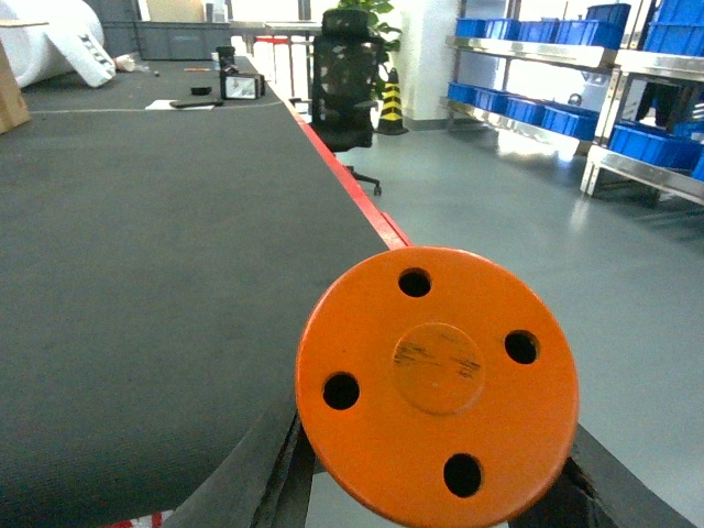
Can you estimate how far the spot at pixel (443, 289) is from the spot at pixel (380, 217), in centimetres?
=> Around 65.6 cm
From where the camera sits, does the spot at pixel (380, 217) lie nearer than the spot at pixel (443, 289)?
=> No
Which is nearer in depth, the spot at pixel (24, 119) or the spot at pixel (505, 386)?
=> The spot at pixel (505, 386)
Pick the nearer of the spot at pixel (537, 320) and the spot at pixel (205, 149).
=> The spot at pixel (537, 320)
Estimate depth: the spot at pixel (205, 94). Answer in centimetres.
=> Around 166.1 cm
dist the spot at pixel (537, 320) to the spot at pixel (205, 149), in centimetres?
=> Around 108.1 cm
